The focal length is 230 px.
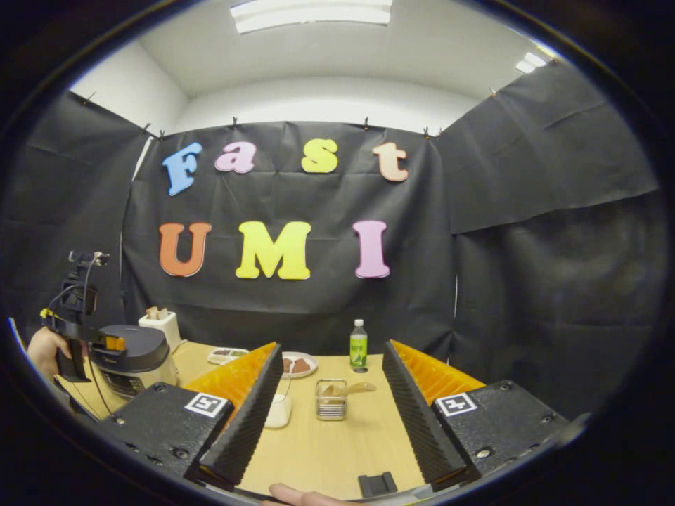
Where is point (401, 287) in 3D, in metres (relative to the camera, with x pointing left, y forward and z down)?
(-0.317, 1.063, 0.193)

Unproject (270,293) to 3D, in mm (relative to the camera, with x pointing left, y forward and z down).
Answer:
(316, 1013, 216)

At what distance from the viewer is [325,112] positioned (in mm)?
1327

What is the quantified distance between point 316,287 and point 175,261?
0.76m

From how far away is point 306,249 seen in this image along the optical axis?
3.520 ft

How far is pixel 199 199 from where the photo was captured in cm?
103.2

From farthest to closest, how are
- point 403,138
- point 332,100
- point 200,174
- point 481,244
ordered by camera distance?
point 332,100
point 403,138
point 200,174
point 481,244

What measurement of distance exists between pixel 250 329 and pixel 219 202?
0.76 m

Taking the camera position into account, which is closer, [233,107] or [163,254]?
[163,254]

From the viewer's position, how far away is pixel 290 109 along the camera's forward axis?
4.425 ft

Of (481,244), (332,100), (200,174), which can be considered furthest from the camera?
(332,100)

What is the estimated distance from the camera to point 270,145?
3.799 ft

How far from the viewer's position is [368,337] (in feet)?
3.32

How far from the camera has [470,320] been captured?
913 mm

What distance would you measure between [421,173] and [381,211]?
38.8 centimetres

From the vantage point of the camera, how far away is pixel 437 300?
1.05 m

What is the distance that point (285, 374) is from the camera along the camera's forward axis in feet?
2.07

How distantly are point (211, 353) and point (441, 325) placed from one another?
109.7cm

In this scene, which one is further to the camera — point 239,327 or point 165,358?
point 239,327

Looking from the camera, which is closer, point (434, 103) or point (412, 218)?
point (412, 218)

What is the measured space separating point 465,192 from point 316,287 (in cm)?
94.5

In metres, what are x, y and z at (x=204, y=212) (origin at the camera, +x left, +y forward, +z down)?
(0.698, 1.025, -0.247)

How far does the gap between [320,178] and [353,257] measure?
0.52 m
